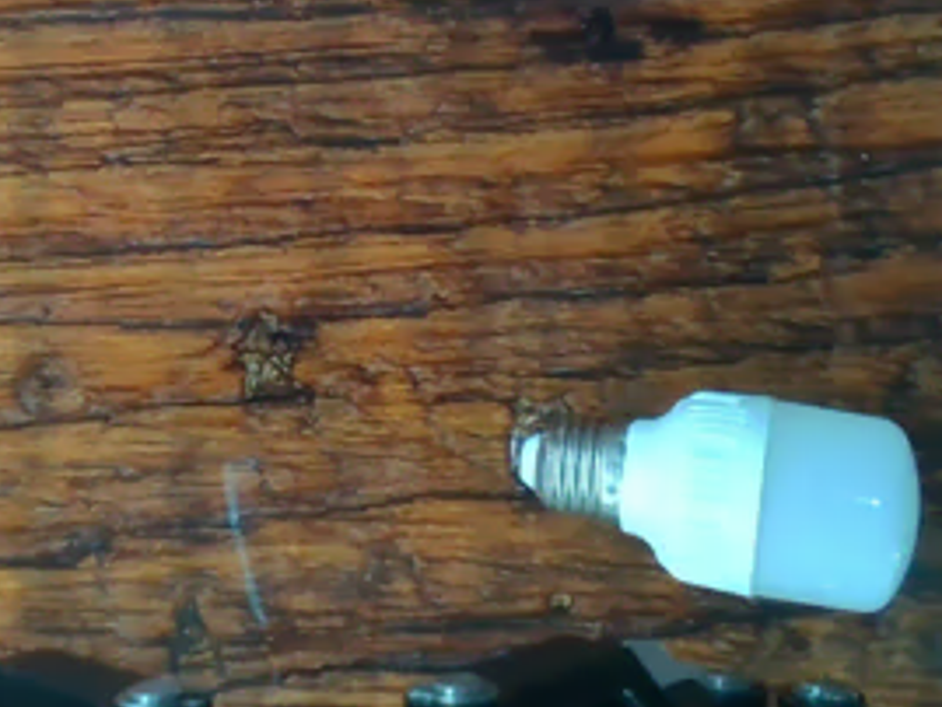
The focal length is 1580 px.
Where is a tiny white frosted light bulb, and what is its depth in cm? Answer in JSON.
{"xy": [761, 488], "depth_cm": 37.5}
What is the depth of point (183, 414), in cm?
42.5
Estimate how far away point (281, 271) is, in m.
0.425
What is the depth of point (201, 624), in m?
0.425
